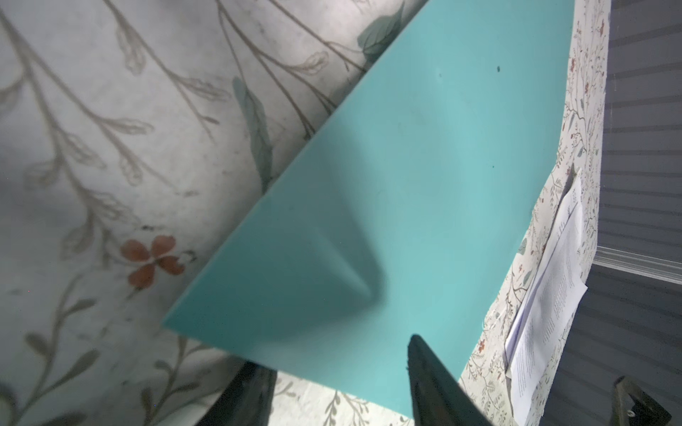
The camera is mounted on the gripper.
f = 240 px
finger-to-teal folder gap = 76 millimeters.
